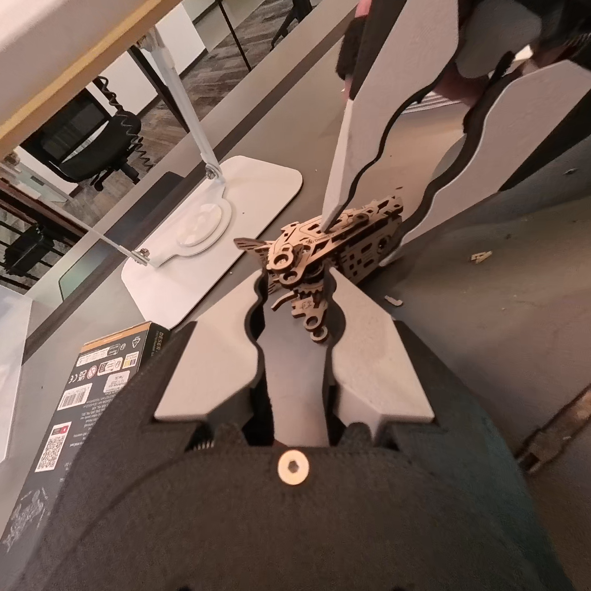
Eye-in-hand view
please estimate depth for the black product box near 96,377
Answer: 21.1 centimetres
Tell me the distance from the viewpoint to the grey table near 499,335.
Answer: 13.4 centimetres
Work out how far the black product box near 96,377 is from the grey table near 499,335.
Answer: 29.4 centimetres
distance from camera to the surface at 414,287?
Answer: 16.5 centimetres
The surface at 531,123 closer than the surface at 14,128?
Answer: yes
Say the depth of the surface at 72,132.
Answer: 153.8 centimetres
Give me the depth of the surface at 344,477.
Answer: 4.8 centimetres
